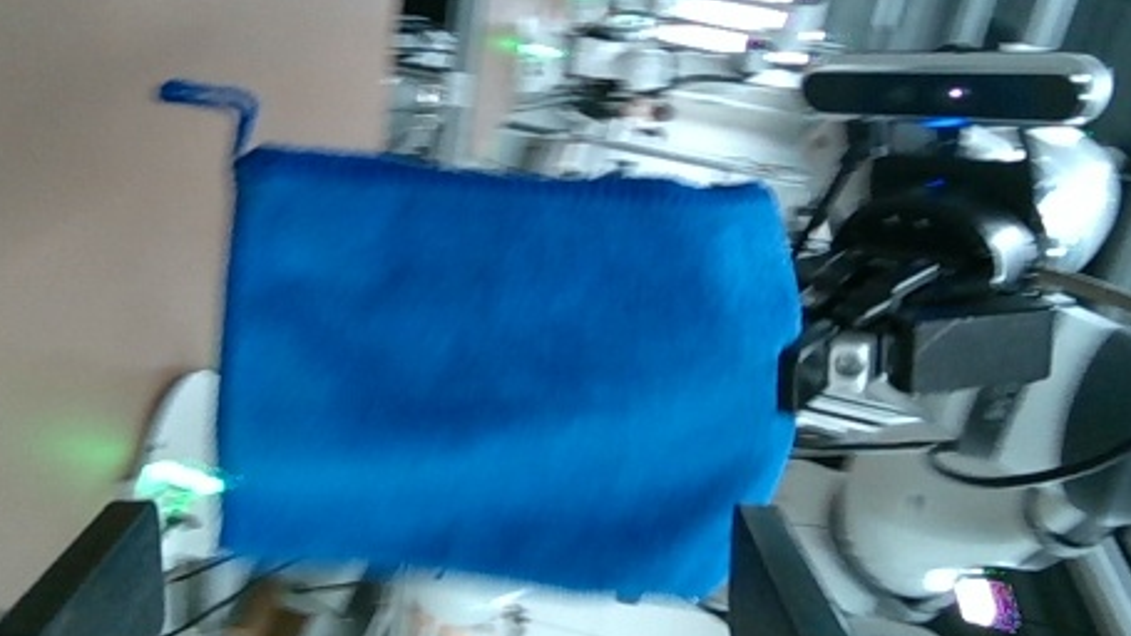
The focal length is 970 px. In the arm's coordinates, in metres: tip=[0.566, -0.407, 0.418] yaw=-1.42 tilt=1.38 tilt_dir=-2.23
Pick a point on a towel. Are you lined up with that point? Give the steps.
Towel: pixel (500, 366)
Where the gripper would land, going straight down: left of the picture
Gap right in the picture: about 0.101 m
Gap up in the picture: about -0.113 m
Picture right, in the arm's axes = (cos(yaw), sin(yaw)) = (cos(-1.42), sin(-1.42)) = (0.150, -0.989)
Picture up, in the arm's axes = (-sin(yaw), cos(yaw)) = (0.989, 0.150)
Move = gap right * picture right + gap up * picture up = 0.101 * (0.150, -0.989) + (-0.113) * (0.989, 0.150) = (-0.097, -0.117) m
New position = tip + move = (0.566, -0.407) + (-0.097, -0.117) = (0.469, -0.524) m
Distance to move = sqrt((-0.097)^2 + (-0.117)^2) = 0.152 m
Lined up (within 0.02 m)? 0.152 >= 0.02, so no
